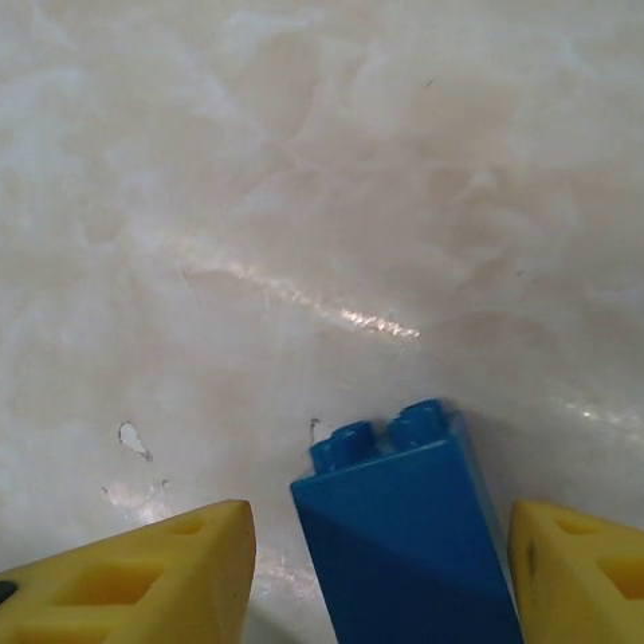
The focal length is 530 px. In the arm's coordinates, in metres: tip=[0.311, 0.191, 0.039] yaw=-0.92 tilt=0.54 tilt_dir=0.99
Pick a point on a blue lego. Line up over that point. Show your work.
Blue lego: at (395, 506)
Where the gripper would land: (382, 527)
Gap right in the image: about 0.003 m
Gap up in the image: about 0.004 m
Image right, in the arm's axes = (cos(yaw), sin(yaw)) = (cos(-0.92), sin(-0.92)) = (0.606, -0.796)
Image up, in the arm's axes = (-sin(yaw), cos(yaw)) = (0.796, 0.606)
Move = gap right * image right + gap up * image up = 0.003 * (0.606, -0.796) + 0.004 * (0.796, 0.606) = (0.005, 0.000) m
New position = tip + move = (0.311, 0.191) + (0.005, 0.000) = (0.316, 0.191) m
Distance to move = sqrt(0.005^2 + 0.000^2) = 0.005 m
Lined up before the move (within 0.02 m)? 0.005 < 0.02, so yes
